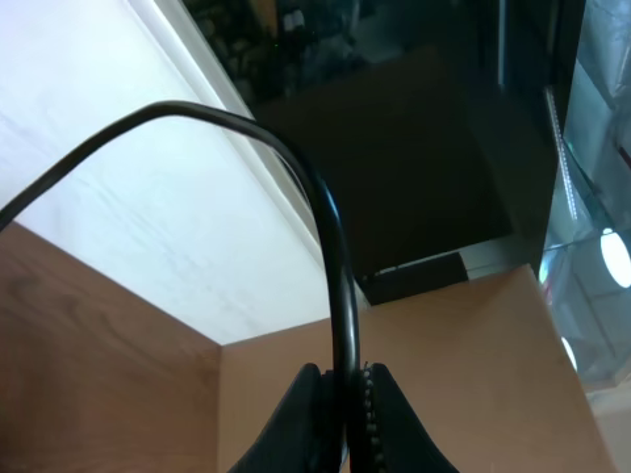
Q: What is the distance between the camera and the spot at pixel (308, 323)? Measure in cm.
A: about 104.2 centimeters
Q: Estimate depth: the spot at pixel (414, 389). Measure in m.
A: about 0.863 meters
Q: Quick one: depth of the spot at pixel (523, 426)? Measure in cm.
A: about 75.1 centimeters
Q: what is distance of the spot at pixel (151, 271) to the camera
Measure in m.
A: about 0.791 meters
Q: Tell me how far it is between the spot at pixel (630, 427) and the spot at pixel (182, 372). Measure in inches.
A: about 126.0 inches
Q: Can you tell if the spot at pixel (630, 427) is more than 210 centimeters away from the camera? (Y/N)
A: Y
